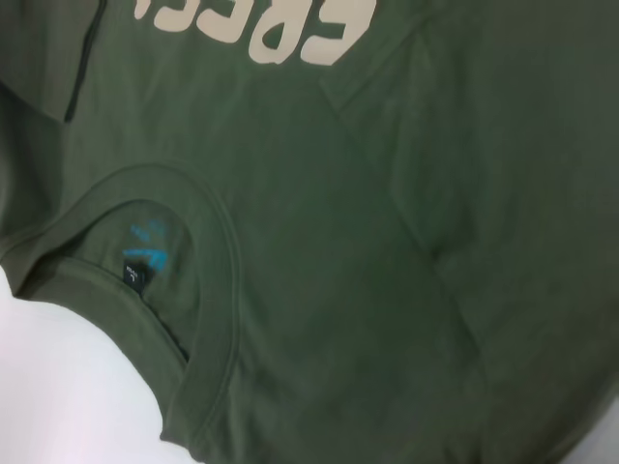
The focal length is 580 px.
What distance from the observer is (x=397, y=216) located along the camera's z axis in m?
0.234

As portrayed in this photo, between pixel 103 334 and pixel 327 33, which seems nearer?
pixel 327 33

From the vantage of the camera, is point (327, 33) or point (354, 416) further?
point (327, 33)

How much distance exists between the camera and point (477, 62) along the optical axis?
8.94 inches

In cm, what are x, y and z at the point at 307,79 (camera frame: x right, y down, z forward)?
(-0.4, -7.2, 27.4)

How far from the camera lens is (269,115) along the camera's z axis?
28.3 centimetres

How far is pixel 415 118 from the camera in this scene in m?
0.238

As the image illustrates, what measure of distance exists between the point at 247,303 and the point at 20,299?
18.8 centimetres

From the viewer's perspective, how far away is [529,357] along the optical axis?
0.198 meters

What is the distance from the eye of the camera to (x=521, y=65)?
0.216 metres

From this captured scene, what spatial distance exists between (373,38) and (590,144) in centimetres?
10.5

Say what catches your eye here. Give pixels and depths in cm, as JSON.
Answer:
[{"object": "collar", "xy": [203, 319], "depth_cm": 28.4}, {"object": "blue label", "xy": [145, 253], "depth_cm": 31.5}, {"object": "shirt", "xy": [387, 242], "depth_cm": 23.5}, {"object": "lettering", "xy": [280, 29], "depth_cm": 28.9}]

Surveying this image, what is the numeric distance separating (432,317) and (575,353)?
0.050 meters

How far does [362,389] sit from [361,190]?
81 mm

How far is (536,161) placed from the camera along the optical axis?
207mm

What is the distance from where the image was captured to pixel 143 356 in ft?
0.988

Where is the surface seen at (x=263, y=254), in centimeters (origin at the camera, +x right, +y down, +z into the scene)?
(-2.4, 0.9, 27.0)

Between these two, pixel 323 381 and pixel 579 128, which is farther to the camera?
pixel 323 381
